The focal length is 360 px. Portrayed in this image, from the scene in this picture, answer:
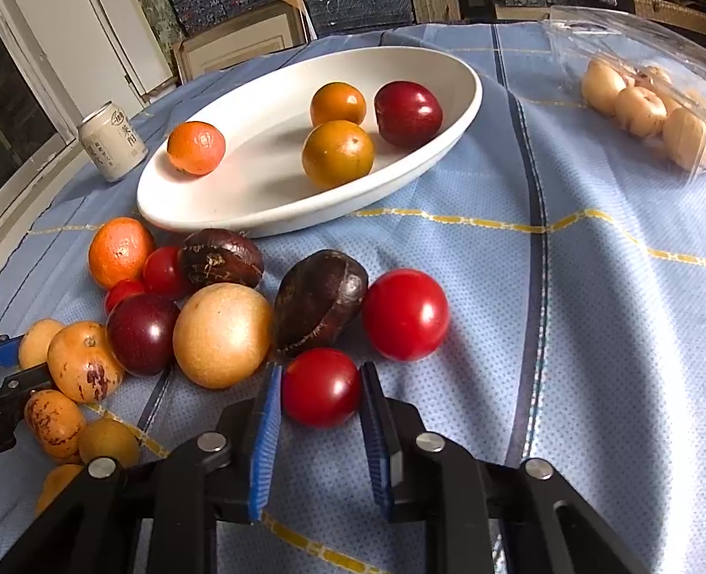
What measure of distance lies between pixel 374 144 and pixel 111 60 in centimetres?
151.6

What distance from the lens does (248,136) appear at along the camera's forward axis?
289mm

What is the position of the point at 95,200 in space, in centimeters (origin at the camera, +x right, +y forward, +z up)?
(-30.8, 34.5, 10.6)

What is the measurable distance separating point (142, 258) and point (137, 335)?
7.1cm

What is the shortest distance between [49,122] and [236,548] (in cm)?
158.8

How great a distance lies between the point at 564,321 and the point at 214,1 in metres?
1.719

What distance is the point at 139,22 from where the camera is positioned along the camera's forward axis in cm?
104.3

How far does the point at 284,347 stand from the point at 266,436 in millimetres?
46

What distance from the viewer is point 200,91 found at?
0.534 m

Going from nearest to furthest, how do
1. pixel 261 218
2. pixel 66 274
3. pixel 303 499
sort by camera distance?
1. pixel 303 499
2. pixel 261 218
3. pixel 66 274

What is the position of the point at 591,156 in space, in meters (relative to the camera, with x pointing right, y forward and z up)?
(0.150, 0.178, 0.079)

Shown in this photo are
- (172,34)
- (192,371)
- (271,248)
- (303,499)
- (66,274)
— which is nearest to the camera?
(303,499)

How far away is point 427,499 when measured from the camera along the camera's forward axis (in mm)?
65

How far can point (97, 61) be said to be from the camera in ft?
3.144

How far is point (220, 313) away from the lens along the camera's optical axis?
0.132 meters

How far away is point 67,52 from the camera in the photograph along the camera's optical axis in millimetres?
825

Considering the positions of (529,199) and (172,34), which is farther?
(172,34)

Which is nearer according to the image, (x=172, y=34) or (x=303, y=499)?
(x=303, y=499)

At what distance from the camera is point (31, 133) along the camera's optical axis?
0.868 m

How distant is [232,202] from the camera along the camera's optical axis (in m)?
0.220

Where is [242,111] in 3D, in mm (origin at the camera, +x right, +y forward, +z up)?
(-103, 306, 169)

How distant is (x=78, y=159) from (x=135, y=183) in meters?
1.078

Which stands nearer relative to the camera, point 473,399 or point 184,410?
point 473,399
